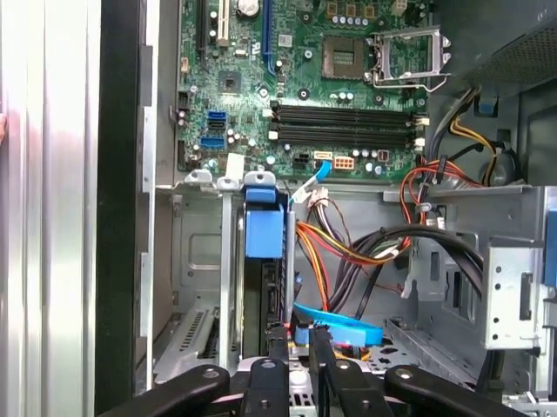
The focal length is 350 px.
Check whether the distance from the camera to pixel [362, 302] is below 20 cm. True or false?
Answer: False.
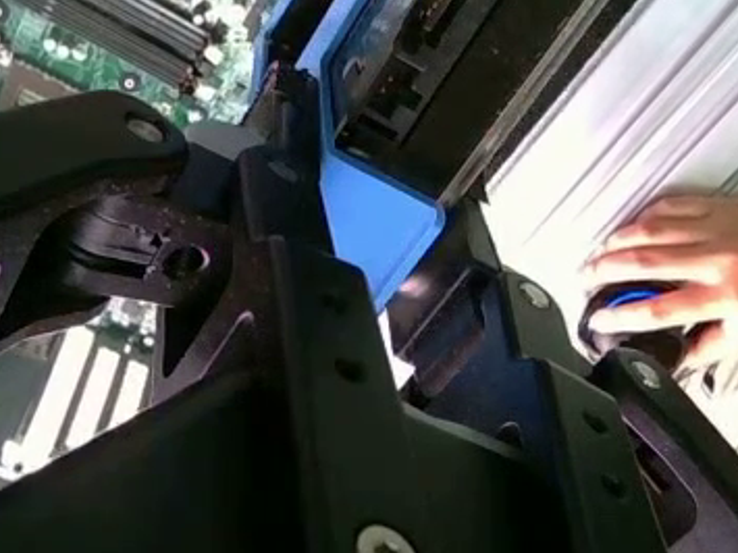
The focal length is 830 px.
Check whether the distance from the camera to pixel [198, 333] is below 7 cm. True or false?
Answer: False.
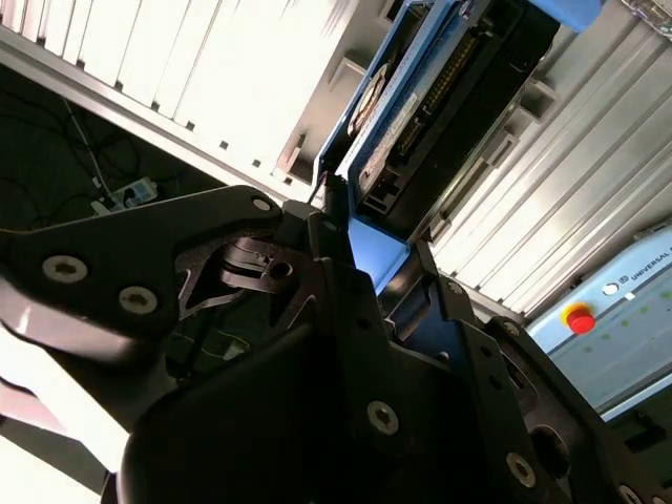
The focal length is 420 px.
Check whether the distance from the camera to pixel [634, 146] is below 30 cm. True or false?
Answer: False.
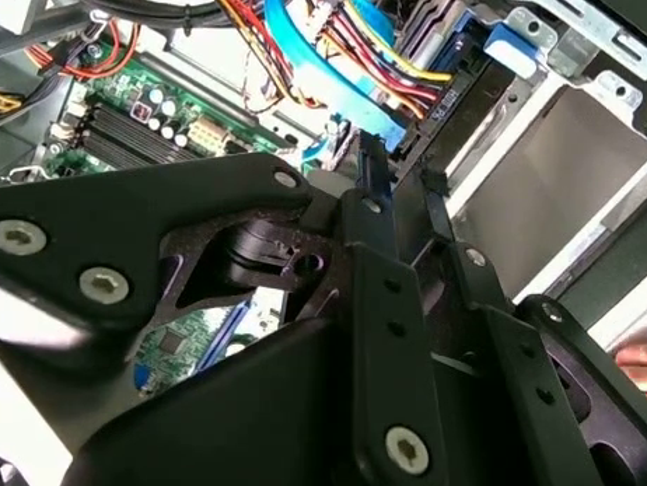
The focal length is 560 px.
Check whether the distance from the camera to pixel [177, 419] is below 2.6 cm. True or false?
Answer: False.
